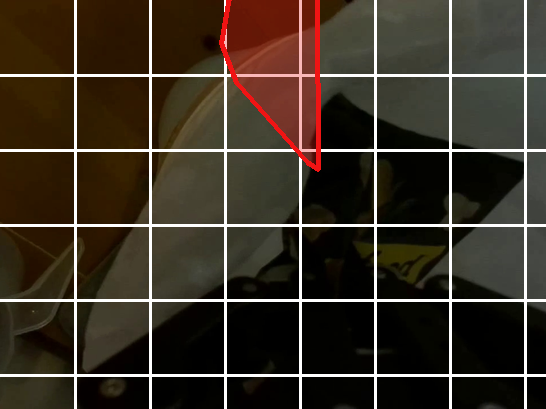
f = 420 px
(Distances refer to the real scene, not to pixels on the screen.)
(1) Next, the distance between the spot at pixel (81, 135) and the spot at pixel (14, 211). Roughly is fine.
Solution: 10 cm.
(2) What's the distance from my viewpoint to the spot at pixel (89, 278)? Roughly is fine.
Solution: 43 cm.
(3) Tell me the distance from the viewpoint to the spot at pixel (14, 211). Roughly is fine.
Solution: 38 cm.
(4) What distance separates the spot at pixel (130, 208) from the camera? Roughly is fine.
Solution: 42 cm.
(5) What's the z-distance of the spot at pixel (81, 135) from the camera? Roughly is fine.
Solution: 38 cm.
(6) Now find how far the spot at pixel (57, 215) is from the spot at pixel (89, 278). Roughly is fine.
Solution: 8 cm.
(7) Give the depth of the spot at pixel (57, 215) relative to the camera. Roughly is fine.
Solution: 39 cm.
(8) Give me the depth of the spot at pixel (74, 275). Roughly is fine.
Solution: 42 cm.
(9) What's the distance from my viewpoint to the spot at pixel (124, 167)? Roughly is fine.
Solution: 40 cm.
